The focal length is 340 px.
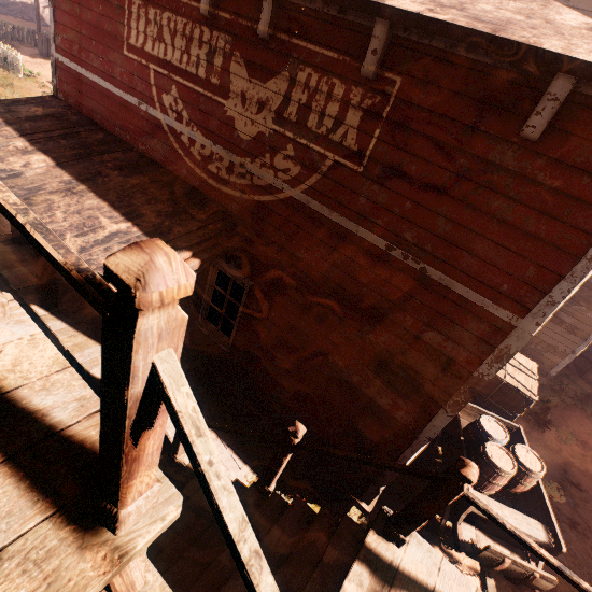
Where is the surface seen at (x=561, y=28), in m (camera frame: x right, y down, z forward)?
(2.51, -2.53, 3.44)

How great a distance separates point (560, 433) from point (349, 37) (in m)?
12.7

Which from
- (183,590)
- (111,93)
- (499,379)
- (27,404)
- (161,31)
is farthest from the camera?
(499,379)

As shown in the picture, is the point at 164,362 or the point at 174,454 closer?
the point at 164,362

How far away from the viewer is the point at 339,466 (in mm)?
5898

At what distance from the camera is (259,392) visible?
656 centimetres

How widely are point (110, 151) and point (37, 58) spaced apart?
20.1 meters

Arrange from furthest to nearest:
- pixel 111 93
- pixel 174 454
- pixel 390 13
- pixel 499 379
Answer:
1. pixel 499 379
2. pixel 111 93
3. pixel 174 454
4. pixel 390 13

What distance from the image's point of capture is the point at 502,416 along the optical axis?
9.36m

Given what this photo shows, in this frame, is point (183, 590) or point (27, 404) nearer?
point (27, 404)

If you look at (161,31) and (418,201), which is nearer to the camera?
(418,201)

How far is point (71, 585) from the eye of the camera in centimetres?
110

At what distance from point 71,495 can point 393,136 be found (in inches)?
166

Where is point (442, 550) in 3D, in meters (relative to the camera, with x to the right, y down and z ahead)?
(2.86, 4.98, 6.66)

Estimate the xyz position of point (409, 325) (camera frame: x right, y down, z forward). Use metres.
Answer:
(1.46, 0.39, 4.48)

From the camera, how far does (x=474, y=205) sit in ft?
12.2

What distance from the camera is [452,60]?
3.48m

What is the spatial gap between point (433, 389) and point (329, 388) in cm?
162

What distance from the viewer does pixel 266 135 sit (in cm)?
491

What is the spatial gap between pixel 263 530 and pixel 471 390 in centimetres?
290

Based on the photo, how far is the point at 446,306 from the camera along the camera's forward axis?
4.16 meters

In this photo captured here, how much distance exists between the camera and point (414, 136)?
386cm

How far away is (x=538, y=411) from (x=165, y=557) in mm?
11943
